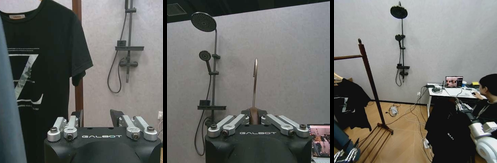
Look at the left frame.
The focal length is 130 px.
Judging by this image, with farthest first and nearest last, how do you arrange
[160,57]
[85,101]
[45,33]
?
[85,101] → [160,57] → [45,33]

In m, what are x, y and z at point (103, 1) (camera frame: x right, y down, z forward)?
(0.233, -0.840, 1.359)

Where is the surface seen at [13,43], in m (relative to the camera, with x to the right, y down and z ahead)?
(-0.253, -0.144, 0.501)

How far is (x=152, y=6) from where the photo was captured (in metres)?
1.25

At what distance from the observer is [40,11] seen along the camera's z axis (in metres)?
0.47

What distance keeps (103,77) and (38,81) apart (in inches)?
44.70

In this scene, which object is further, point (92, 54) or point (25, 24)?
point (92, 54)

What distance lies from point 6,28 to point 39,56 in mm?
162

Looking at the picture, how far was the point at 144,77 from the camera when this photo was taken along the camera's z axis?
1.41 metres

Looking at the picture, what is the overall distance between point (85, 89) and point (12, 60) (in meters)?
1.22

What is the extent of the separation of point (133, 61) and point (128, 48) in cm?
17.7

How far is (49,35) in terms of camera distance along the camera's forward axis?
0.48 metres

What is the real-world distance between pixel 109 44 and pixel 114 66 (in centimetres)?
24.9

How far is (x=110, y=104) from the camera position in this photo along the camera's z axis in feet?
5.29

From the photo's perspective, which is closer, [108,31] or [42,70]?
[42,70]

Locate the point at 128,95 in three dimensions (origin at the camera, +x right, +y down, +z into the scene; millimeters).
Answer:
(539, 164, 1515)

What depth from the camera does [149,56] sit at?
53.28 inches

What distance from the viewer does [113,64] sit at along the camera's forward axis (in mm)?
1485

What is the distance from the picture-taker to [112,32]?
4.627 feet

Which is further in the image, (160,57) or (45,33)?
(160,57)

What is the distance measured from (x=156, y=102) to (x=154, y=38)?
68.7cm

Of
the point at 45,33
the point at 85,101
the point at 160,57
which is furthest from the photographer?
the point at 85,101

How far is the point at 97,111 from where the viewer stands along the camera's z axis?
5.553ft
